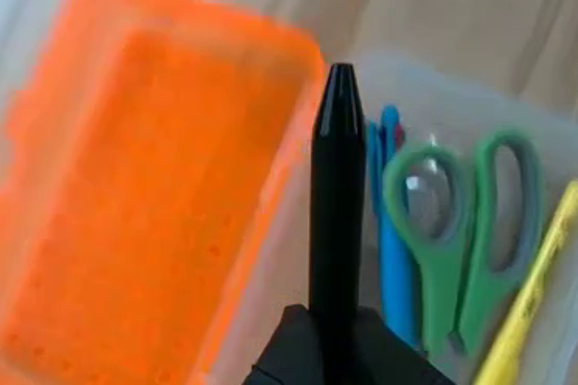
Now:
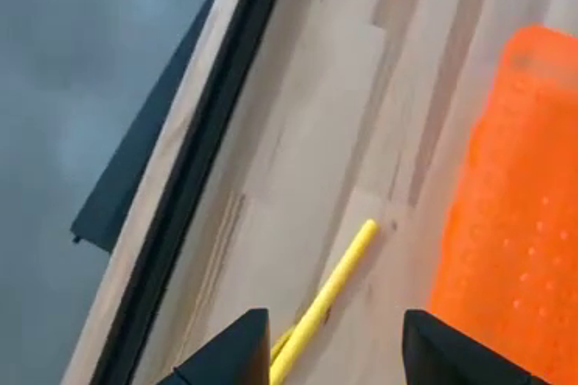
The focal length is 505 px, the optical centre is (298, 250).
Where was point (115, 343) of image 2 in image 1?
out of view
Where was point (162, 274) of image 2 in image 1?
out of view
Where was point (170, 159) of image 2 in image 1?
out of view
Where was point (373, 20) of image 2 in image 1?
out of view
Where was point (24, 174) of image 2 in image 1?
out of view
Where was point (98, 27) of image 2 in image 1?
out of view
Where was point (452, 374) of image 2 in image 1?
on the gripper
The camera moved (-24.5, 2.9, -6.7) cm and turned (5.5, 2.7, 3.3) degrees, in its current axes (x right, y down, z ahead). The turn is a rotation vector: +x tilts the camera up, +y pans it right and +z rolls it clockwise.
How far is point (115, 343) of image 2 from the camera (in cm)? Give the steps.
Same point in image 1: out of view, so can't triangulate
Depth: about 33.6 cm
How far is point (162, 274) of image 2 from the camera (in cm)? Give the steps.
Same point in image 1: out of view, so can't triangulate
Depth: about 34.5 cm
